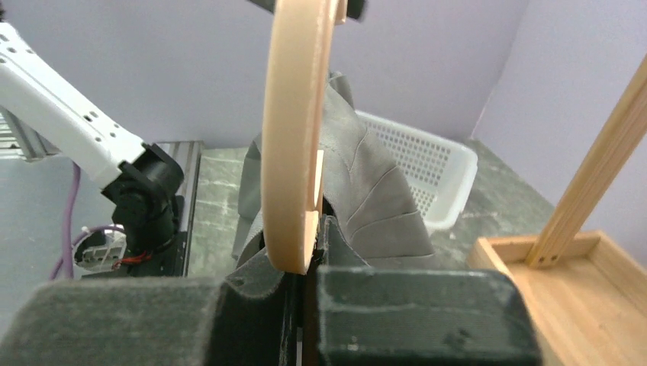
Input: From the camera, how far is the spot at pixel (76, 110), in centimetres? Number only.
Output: 36.7
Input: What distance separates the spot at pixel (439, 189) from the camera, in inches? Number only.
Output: 25.8
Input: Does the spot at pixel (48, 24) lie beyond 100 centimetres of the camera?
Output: No
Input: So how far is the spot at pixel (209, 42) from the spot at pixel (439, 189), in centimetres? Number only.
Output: 52.5
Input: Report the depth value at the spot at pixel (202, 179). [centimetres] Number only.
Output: 63.7
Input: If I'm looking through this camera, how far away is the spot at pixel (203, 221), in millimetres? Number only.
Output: 549
